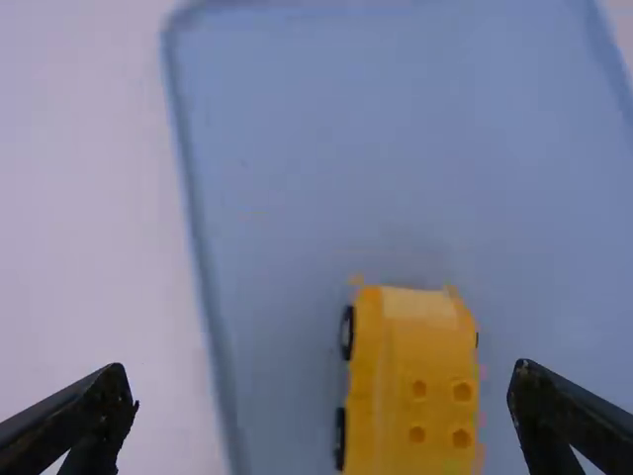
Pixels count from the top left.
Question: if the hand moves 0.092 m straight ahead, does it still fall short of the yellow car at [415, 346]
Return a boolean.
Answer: false

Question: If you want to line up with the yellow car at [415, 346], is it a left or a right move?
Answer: Going by the photo, right.

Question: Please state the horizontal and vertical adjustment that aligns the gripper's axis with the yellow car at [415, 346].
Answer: It's 0.035 m right and 0.023 m down.

